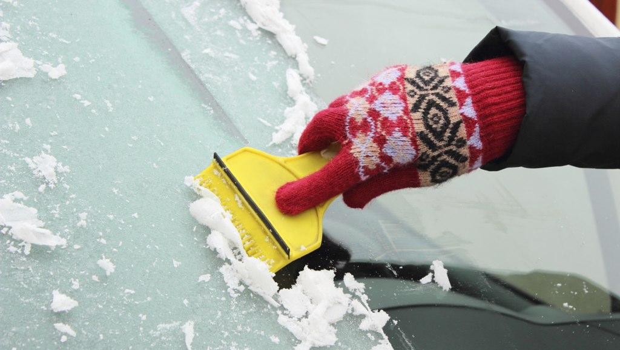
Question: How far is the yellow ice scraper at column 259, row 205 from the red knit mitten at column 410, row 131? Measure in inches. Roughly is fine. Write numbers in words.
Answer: Five inches.

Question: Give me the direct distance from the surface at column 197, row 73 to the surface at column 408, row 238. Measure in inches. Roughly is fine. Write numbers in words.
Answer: Ten inches.

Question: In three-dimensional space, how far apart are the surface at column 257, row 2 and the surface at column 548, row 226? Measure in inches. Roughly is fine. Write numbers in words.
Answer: Fourteen inches.

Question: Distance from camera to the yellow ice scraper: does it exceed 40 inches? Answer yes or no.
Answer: No.

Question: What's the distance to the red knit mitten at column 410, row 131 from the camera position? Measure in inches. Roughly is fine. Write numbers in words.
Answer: Twenty-five inches.

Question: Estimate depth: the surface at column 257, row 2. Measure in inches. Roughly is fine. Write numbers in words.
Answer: Thirty-three inches.

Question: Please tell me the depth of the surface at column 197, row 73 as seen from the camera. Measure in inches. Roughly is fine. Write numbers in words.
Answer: Thirty-one inches.

